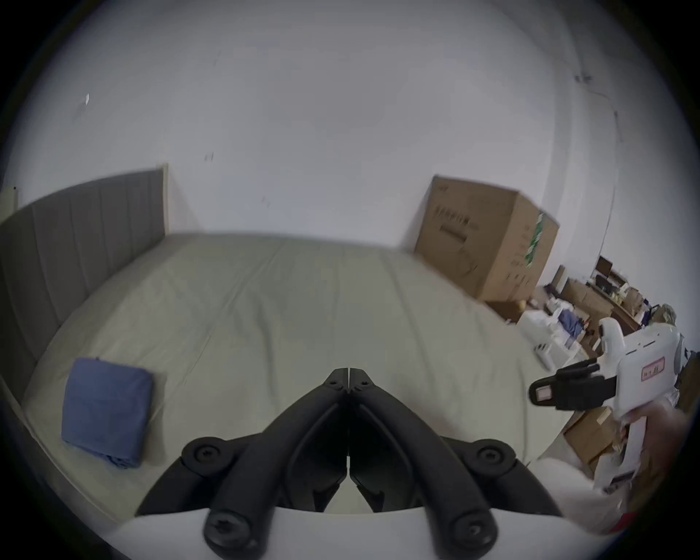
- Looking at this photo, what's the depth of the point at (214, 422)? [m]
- Looks like 0.219 metres.
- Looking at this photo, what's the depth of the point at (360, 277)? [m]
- Looks like 0.762 metres.
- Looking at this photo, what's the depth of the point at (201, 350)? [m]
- Looks like 0.328 metres.
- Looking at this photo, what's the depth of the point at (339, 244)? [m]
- Looks like 1.084 metres.
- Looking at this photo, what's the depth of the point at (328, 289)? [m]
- Looks like 0.642 metres.
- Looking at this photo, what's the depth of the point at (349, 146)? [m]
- Looks like 0.924 metres.
